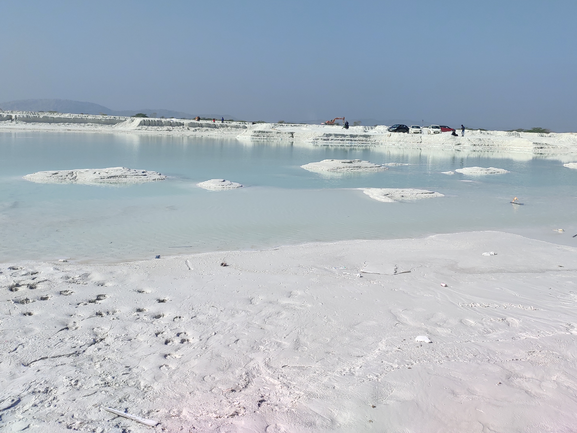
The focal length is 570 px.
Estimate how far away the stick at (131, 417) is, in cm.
343.6
